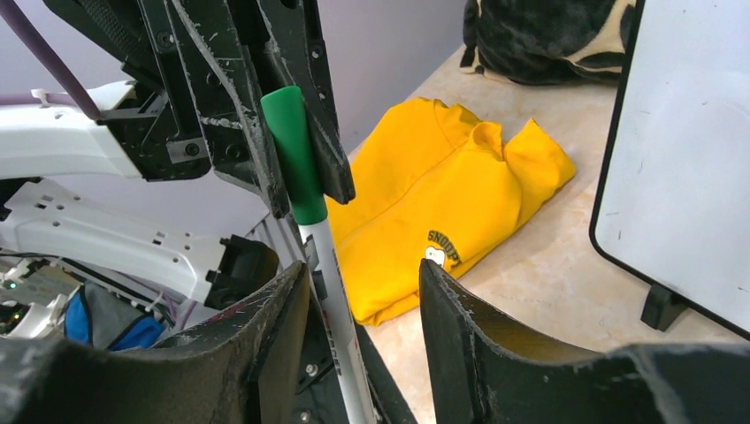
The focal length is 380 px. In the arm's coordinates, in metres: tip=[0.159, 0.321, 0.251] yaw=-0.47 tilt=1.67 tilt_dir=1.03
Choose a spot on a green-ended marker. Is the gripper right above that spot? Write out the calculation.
Green-ended marker: at (282, 103)
Where the gripper would land: (365, 267)
Gap right in the picture ≈ 0.017 m (measured parallel to the ground, though from here the point appears left of the landing spot)
Gap up in the picture ≈ 0.006 m
Picture right, in the arm's axes = (cos(yaw), sin(yaw)) = (cos(-0.47), sin(-0.47)) = (0.892, -0.453)
Picture up, in the arm's axes = (-sin(yaw), cos(yaw)) = (0.453, 0.892)
Move = gap right × picture right + gap up × picture up = 0.017 × (0.892, -0.453) + 0.006 × (0.453, 0.892) = (0.018, -0.002) m
New position = tip + move = (0.159, 0.321) + (0.018, -0.002) = (0.177, 0.319) m
Length of the move = √(0.018² + (-0.002)²) = 0.018 m
Lined up (within 0.02 m)? 0.018 < 0.02, so yes
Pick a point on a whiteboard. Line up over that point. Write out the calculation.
Whiteboard: at (670, 221)
Where the gripper would land: (365, 267)
Gap right in the picture ≈ 0.136 m
Gap up in the picture ≈ 0.089 m
Picture right, in the arm's axes = (cos(yaw), sin(yaw)) = (cos(-0.47), sin(-0.47)) = (0.892, -0.453)
Picture up, in the arm's axes = (-sin(yaw), cos(yaw)) = (0.453, 0.892)
Move = gap right × picture right + gap up × picture up = 0.136 × (0.892, -0.453) + 0.089 × (0.453, 0.892) = (0.162, 0.018) m
New position = tip + move = (0.159, 0.321) + (0.162, 0.018) = (0.321, 0.339) m
Length of the move = √(0.162² + 0.018²) = 0.163 m
Lined up before the move (within 0.02 m)? 0.163 ≥ 0.02, so no
